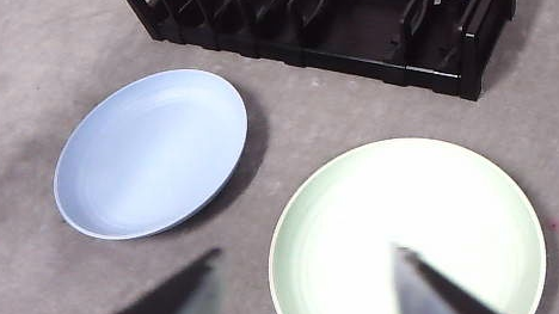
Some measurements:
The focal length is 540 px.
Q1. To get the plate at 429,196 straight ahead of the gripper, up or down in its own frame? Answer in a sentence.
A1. For pointing at the plate at 429,196, the required vertical shift in the gripper's own frame is down.

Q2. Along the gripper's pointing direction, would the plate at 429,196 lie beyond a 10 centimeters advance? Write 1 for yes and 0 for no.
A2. 1

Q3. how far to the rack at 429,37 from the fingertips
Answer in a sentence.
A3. It measures 44.1 centimeters.

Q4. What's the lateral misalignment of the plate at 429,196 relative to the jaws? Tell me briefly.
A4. Roughly 9.3 centimeters to the right for the plate at 429,196.

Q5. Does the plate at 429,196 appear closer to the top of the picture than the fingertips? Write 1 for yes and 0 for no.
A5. 1.

